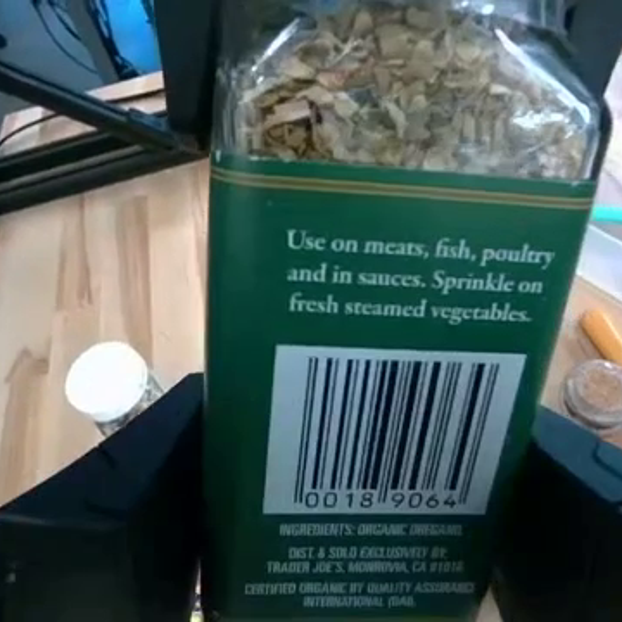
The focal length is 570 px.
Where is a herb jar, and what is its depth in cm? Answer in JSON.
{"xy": [405, 296], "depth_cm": 6.2}
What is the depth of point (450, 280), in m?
0.062
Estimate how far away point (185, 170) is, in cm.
57.3
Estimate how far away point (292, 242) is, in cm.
6.0
